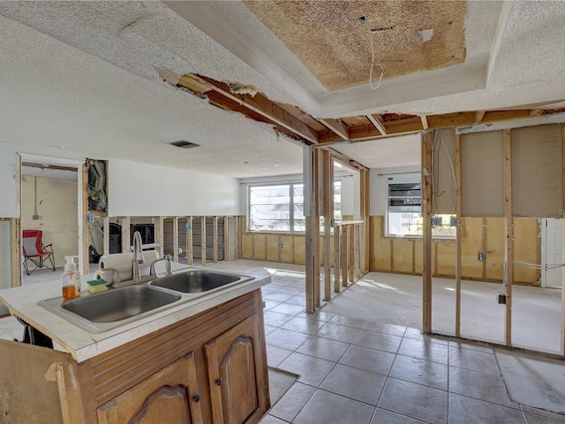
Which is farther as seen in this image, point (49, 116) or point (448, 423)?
point (49, 116)

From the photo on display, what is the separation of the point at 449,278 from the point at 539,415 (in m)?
3.96

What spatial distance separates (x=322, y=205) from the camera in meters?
4.08

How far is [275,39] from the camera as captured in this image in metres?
1.64

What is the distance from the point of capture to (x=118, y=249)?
7.21 meters

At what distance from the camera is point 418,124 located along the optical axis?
3214 millimetres

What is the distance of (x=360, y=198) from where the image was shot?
6.06m

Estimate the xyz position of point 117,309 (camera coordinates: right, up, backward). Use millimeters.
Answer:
(-1026, -604, -1719)

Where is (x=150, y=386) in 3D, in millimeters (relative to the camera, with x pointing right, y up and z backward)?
(-589, -778, -1235)

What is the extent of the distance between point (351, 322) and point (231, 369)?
85.2 inches

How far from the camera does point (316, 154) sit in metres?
3.96

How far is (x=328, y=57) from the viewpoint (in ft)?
6.11

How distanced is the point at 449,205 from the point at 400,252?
3192 millimetres

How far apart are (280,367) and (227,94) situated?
2.34 metres

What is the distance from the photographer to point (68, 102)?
96.9 inches

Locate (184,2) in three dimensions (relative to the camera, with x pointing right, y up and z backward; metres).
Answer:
(-0.43, 0.91, -1.21)

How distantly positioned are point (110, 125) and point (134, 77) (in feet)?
4.62

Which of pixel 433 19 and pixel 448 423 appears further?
pixel 448 423

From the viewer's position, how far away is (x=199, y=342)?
1500mm

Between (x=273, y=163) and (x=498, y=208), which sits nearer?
(x=498, y=208)

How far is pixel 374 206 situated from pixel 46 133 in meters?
5.83

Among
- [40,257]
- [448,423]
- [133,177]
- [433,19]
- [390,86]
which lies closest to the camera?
[433,19]

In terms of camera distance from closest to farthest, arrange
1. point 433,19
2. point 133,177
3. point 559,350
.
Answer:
point 433,19
point 559,350
point 133,177
